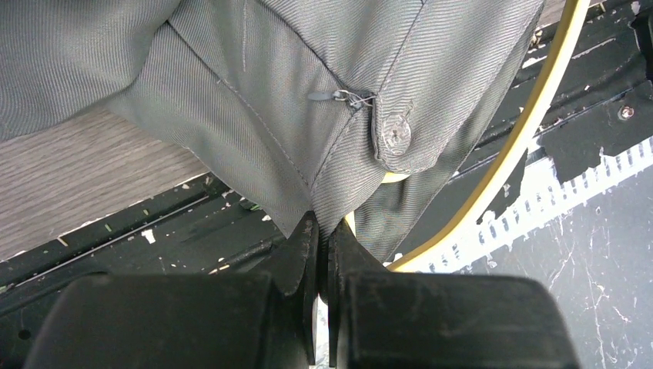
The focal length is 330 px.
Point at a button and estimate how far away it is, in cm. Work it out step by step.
Position in the image: (395, 132)
Edge pixels: (396, 114), (396, 155)
Apparent span = 155 - 114 = 41 px
True span ≈ 1.4 cm
Distance from the camera = focal length * true span / apparent span = 330 * 1.4 / 41 = 11.3 cm
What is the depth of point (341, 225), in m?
0.125
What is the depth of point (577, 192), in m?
0.259
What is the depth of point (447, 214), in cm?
24.0
